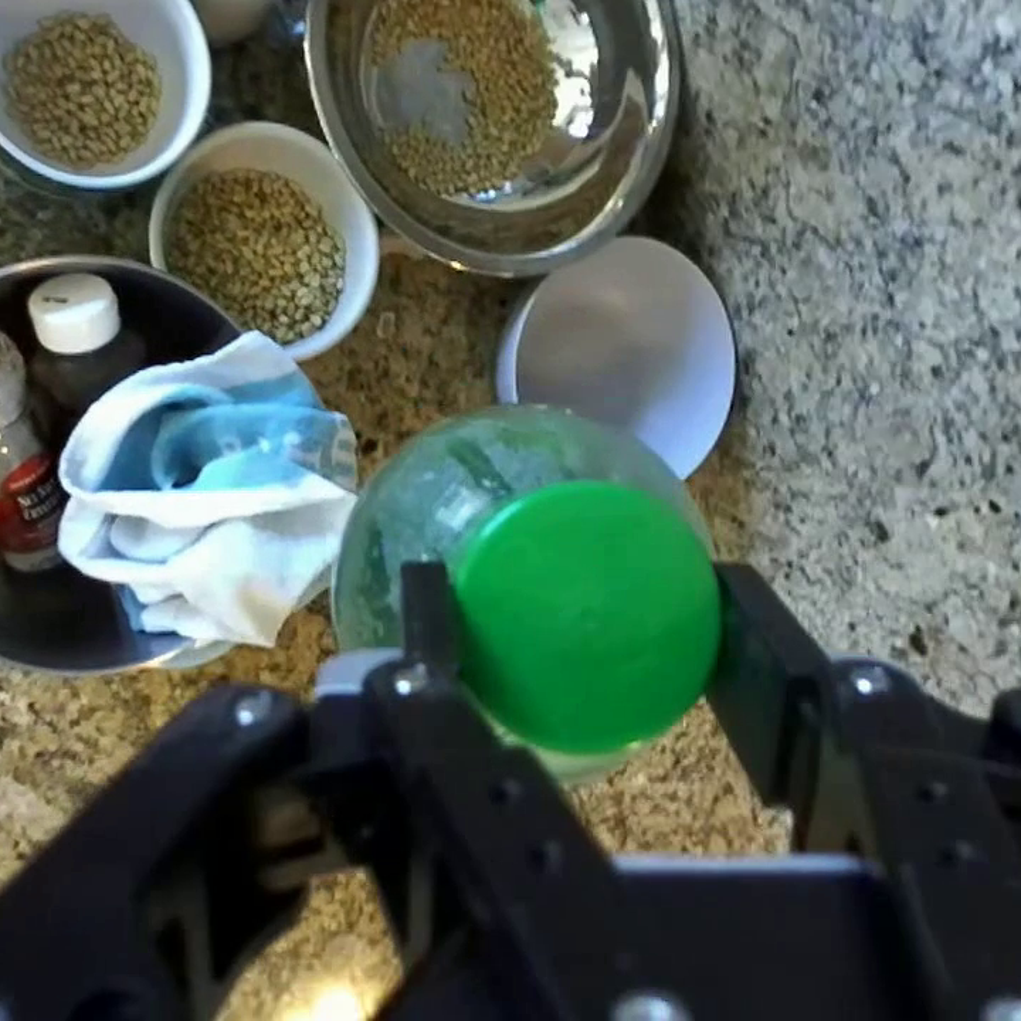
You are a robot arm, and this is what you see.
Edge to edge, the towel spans 0.137 m.
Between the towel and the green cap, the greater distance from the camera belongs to the towel.
